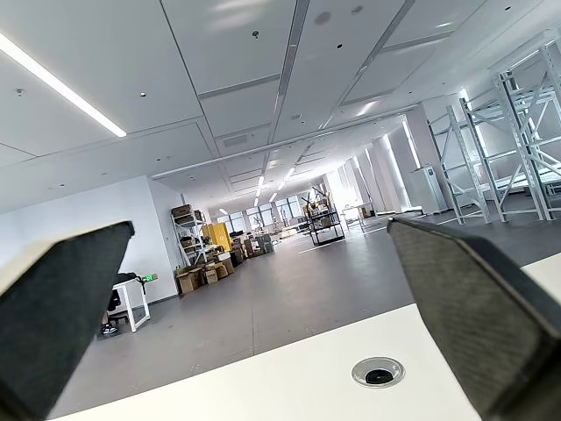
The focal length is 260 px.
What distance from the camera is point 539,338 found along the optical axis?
4.1cm

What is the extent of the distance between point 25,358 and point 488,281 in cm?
8.9

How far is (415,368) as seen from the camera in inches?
12.91

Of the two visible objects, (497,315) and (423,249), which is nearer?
(497,315)

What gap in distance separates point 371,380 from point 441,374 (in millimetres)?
79

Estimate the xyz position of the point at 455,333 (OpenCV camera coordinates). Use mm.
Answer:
(41, 26, 62)

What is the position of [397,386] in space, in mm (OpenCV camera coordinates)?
(137, 189, 306)

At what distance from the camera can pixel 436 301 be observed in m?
0.07

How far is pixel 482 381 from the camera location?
0.05 m

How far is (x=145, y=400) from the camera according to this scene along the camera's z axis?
0.46 metres

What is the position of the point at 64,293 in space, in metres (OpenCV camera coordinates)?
(-0.049, 0.016, 0.060)

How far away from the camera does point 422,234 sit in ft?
0.23

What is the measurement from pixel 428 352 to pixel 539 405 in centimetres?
37.7

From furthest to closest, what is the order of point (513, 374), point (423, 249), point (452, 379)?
point (452, 379) → point (423, 249) → point (513, 374)

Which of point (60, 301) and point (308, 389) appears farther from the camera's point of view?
point (308, 389)

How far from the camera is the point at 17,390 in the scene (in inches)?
1.82

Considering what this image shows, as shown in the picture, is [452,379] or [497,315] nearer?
[497,315]

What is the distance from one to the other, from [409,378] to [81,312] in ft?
1.17

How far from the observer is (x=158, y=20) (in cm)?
179.7

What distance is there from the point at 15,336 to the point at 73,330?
0.62 inches

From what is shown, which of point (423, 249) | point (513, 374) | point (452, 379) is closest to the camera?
point (513, 374)

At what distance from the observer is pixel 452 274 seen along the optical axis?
0.200 ft

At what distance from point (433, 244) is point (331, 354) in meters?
0.41
